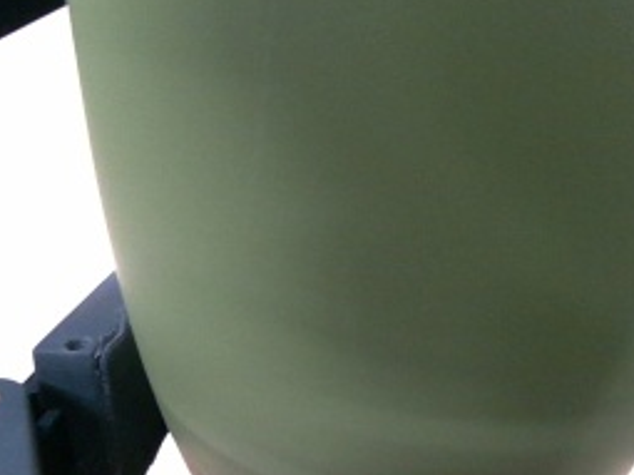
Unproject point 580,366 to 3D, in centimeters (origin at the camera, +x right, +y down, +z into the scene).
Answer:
(2.7, 1.3, 5.3)

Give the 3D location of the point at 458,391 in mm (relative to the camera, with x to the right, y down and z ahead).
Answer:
(14, 16, 54)

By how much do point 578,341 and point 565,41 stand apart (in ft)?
0.095

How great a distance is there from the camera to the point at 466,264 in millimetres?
47

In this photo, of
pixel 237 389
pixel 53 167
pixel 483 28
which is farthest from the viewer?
pixel 53 167

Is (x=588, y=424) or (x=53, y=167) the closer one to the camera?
(x=588, y=424)

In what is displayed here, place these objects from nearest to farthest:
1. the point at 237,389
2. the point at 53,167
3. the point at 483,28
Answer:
the point at 483,28 < the point at 237,389 < the point at 53,167

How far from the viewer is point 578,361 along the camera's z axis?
0.053 metres

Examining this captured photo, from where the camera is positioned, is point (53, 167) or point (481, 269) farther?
point (53, 167)

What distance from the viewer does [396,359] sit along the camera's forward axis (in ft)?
0.172

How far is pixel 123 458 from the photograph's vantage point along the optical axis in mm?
75

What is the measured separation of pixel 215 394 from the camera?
63 mm

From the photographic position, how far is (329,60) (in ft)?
0.135

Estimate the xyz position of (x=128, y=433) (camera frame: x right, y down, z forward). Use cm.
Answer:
(-2.6, 2.8, 7.6)

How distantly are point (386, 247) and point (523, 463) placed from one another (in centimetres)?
3.2

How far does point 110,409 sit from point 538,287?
0.056 meters

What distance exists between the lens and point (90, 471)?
0.075 metres

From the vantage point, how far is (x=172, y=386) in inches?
2.66

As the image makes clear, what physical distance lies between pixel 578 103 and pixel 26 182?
0.374 metres

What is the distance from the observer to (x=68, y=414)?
0.239 feet

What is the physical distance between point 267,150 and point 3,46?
0.582m
